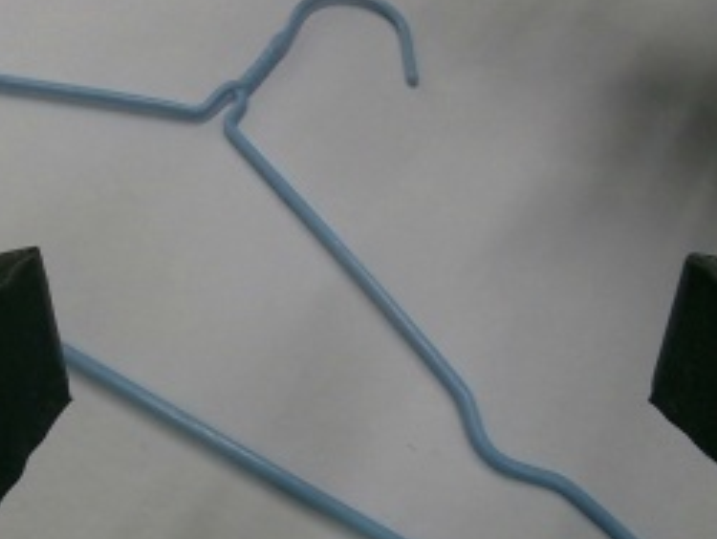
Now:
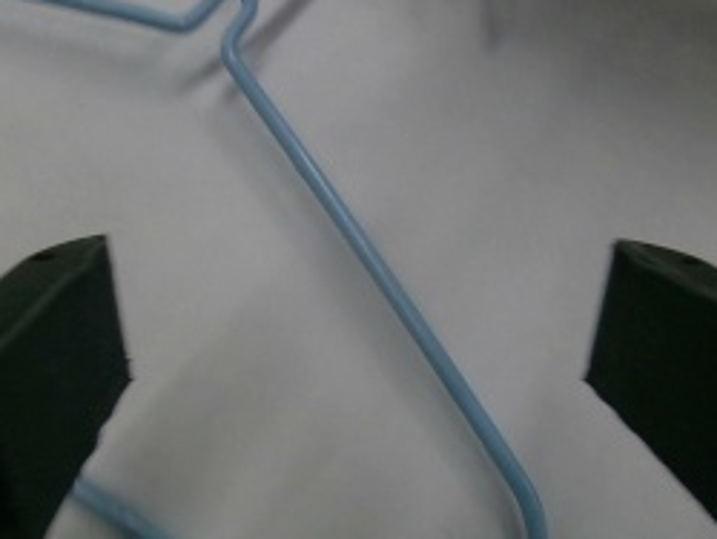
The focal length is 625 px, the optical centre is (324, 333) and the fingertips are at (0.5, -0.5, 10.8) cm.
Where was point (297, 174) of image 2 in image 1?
[289, 211]
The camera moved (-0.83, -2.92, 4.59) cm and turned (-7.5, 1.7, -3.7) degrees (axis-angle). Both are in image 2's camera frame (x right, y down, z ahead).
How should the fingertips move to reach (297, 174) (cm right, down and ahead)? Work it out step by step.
Match in image 1: (289, 211)
Lens distortion: small
Corrected for the turn = (289, 211) rotated by (7.5, -1.7, 3.7) degrees = (280, 120)
Disparity in y = 120 - 174 = -54 px
Pixels from centre = 120 - 333 = -213 px
Depth = (focal length × move down - pixels from centre × move ahead) / disparity = (625 × (-2.92) - (-213) × 4.59) / (-54) = (-1825 - (-977.67)) / (-54) = -847.33 / (-54) = 15.7 cm
Right of the camera = (x - centre x) × depth / focal length = (297 - 324) × 15.7 / 625 = -0.7 cm
Down from the camera = (y - centre y) × depth / focal length = (174 - 333) × 15.7 / 625 = -4.0 cm
Offset = (right, down, depth) - fingertips = (-0.7, -4.0, 15.7) - (0.5, -0.5, 10.8) = (-1.2, -3.5, 4.9) cm
Is that point where the fingertips would close? no
